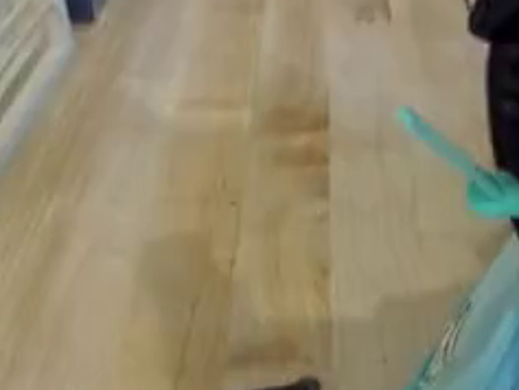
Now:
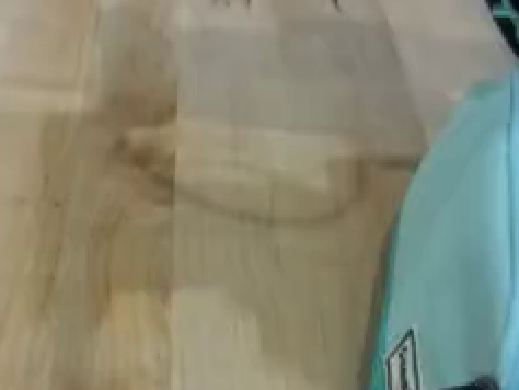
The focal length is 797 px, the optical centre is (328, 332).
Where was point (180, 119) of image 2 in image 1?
[332, 127]
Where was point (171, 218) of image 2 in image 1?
[327, 209]
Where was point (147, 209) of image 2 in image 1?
[307, 202]
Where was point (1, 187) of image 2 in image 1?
[189, 191]
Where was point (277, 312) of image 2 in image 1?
[419, 283]
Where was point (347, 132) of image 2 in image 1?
[481, 126]
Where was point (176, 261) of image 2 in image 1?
[332, 244]
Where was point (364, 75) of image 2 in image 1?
hidden
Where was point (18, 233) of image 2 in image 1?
[204, 227]
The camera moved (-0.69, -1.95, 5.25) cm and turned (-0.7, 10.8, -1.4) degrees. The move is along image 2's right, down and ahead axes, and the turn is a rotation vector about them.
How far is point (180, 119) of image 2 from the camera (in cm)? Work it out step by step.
Match in image 1: (332, 127)
Lens distortion: small
Without the rotation = (332, 127) rotated by (0.7, -10.8, 1.4) degrees = (185, 111)
Shift in y = 111 - 119 = -8 px, too small to triangulate
Estimated depth ~ 41.4 cm
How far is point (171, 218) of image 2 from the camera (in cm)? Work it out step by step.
Match in image 1: (327, 209)
Lens distortion: small
Without the rotation = (327, 209) rotated by (0.7, -10.8, 1.4) degrees = (178, 195)
Shift in y = 195 - 218 = -23 px
Pixels from centre = 195 - 332 = -137 px
Depth = (focal length * move down - pixels from centre * move ahead) / shift = (797 * (-1.95) - (-137) * 5.25) / (-23) = (-1554.15 - (-719.25)) / (-23) = -834.9 / (-23) = 36.3 cm
